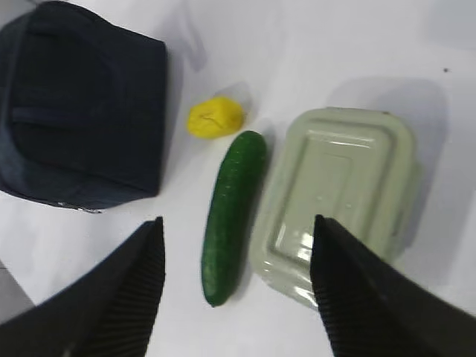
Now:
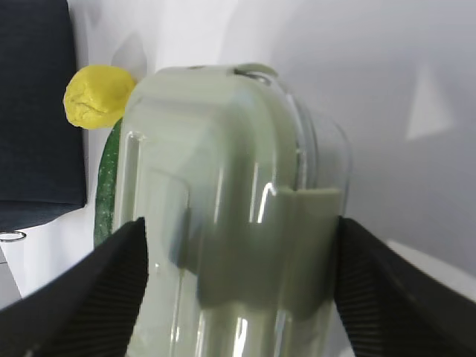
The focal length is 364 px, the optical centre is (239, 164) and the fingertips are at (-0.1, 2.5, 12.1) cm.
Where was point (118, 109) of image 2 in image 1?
[232, 127]
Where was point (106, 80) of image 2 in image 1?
[230, 108]
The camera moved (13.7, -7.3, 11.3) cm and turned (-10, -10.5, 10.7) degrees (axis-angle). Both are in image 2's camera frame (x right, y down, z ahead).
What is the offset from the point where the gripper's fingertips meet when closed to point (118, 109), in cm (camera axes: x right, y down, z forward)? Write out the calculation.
In image 1: (232, 127)
Lens distortion: small
Without the rotation = (232, 127) rotated by (10, 10.5, -10.7) degrees = (287, 56)
Shift in x = 287 - 118 = 169 px
Pixels from centre = 287 - 239 = 48 px
Depth = (focal length · move right - pixels from centre · move ahead) / shift = (364 · 13.7 - 48 · 11.3) / 169 = (4986.8 - 542.4) / 169 = 4444.4 / 169 = 26.3 cm
Right of the camera = (x - centre x) · depth / focal length = (118 - 239) · 26.3 / 364 = -8.7 cm
Down from the camera = (y - centre y) · depth / focal length = (109 - 164) · 26.3 / 364 = -4.0 cm
From the fingertips = (right, down, depth) - fingertips = (-8.7, -4.0, 26.3) - (-0.1, 2.5, 12.1) = (-8.6, -6.5, 14.2) cm
Between the fingers? no
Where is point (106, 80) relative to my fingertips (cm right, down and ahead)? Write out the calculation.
In image 1: (230, 108)
Lens distortion: small
Without the rotation = (230, 108) rotated by (10, 10.5, -10.7) degrees = (281, 36)
Shift in x = 281 - 106 = 175 px
Pixels from centre = 281 - 239 = 42 px
Depth = (focal length · move right - pixels from centre · move ahead) / shift = (364 · 13.7 - 42 · 11.3) / 175 = (4986.8 - 474.6) / 175 = 4512.2 / 175 = 25.8 cm
Right of the camera = (x - centre x) · depth / focal length = (106 - 239) · 25.8 / 364 = -9.4 cm
Down from the camera = (y - centre y) · depth / focal length = (80 - 164) · 25.8 / 364 = -6.0 cm
From the fingertips = (right, down, depth) - fingertips = (-9.4, -6.0, 25.8) - (-0.1, 2.5, 12.1) = (-9.3, -8.5, 13.7) cm
Between the fingers? no
